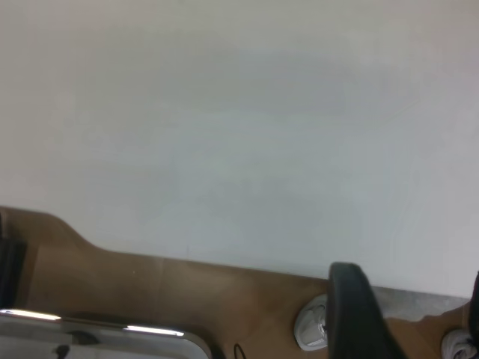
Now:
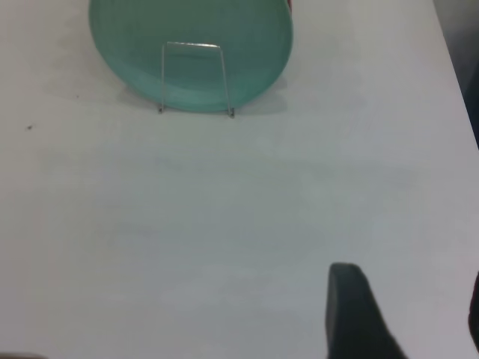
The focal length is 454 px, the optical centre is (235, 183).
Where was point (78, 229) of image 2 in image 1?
[90, 81]
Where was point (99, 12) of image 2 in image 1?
out of view
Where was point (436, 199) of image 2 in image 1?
out of view
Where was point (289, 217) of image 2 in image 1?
[331, 89]
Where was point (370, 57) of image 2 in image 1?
out of view
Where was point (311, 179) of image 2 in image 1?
[364, 44]
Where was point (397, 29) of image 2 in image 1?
out of view
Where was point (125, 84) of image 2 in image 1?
out of view
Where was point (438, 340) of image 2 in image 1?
[471, 240]
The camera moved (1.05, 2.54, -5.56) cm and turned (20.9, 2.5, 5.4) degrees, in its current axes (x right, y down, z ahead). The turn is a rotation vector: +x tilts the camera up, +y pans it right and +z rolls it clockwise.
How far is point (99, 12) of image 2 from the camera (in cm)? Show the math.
Same point in image 1: out of view, so can't triangulate
Depth ≈ 49.7 cm
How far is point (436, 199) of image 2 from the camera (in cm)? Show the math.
Same point in image 1: out of view, so can't triangulate
Depth ≈ 49.0 cm
